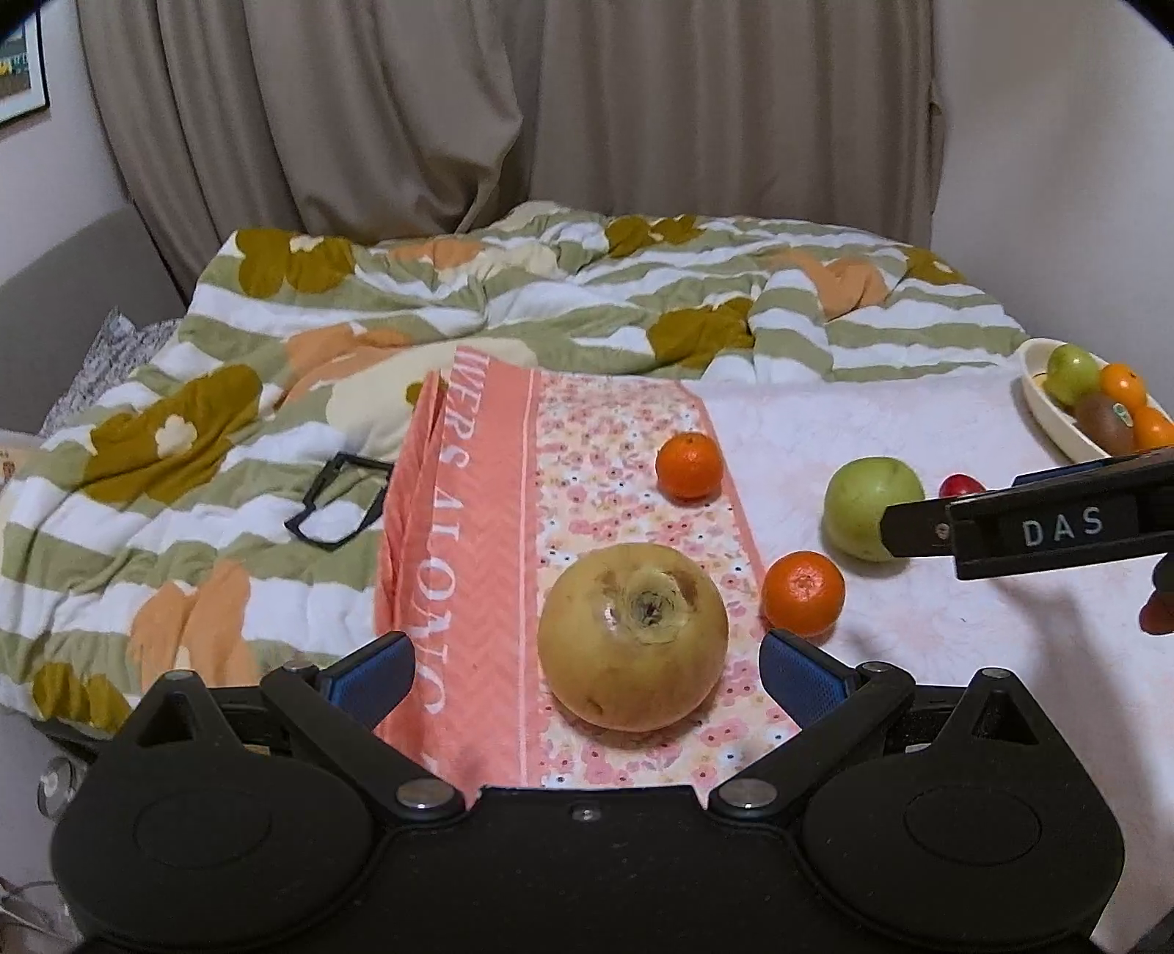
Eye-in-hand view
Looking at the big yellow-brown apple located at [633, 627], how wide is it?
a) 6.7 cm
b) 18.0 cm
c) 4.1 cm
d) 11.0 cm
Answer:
a
